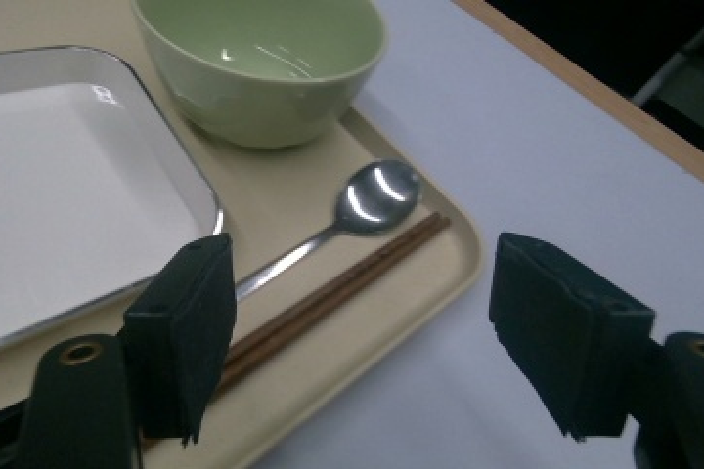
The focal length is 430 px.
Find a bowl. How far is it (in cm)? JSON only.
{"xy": [261, 61], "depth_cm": 27.4}
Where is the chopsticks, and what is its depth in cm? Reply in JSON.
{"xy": [343, 284], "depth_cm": 19.0}
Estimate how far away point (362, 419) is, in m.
0.167
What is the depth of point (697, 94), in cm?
130.9
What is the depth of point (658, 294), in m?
0.247
